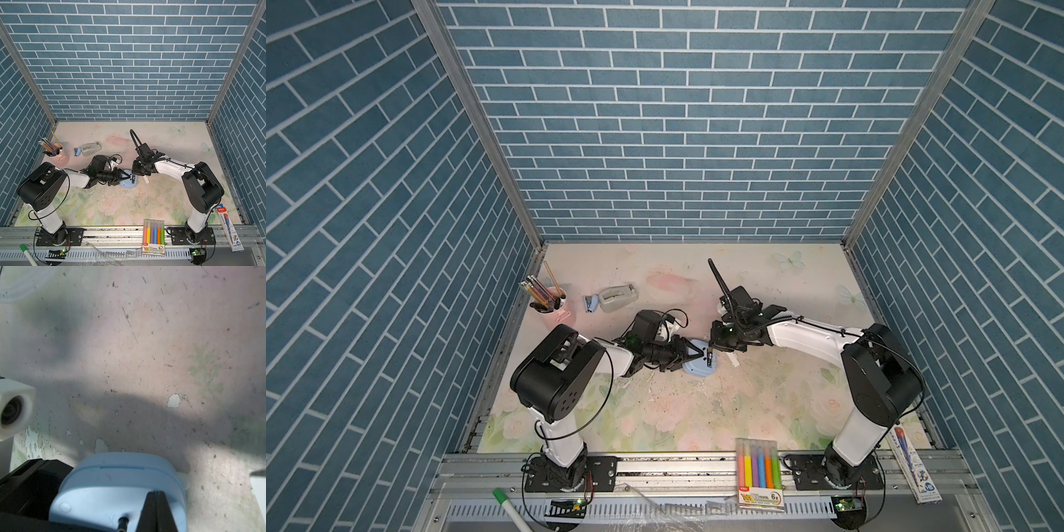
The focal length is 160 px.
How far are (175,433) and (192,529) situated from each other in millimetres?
82

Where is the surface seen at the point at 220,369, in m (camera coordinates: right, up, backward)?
(0.058, 0.017, -0.101)

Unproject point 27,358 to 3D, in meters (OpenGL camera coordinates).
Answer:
(-0.135, 0.048, -0.231)

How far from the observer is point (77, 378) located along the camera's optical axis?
0.182 metres

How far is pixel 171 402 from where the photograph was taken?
0.124 meters

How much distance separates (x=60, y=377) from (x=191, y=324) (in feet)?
0.505

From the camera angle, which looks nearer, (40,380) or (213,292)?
(213,292)

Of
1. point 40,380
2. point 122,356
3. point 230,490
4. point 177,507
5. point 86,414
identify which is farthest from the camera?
point 40,380

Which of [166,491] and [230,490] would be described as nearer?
[166,491]

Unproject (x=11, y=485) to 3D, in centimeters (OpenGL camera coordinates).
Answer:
(-8.5, -5.8, -12.4)

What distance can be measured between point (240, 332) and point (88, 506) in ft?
0.429

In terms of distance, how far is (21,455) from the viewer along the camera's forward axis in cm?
30.0

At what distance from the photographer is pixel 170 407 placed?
12.5 centimetres

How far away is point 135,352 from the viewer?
136 millimetres

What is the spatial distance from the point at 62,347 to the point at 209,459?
177 millimetres

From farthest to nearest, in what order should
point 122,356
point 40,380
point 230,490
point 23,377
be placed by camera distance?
point 23,377 > point 40,380 > point 122,356 > point 230,490

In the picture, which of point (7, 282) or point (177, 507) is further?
point (7, 282)

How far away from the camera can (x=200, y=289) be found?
0.101 meters

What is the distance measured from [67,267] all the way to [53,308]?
40 mm

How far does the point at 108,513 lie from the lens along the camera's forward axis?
0.094 meters

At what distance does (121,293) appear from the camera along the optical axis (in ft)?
0.440

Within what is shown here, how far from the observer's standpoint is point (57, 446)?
0.752 ft
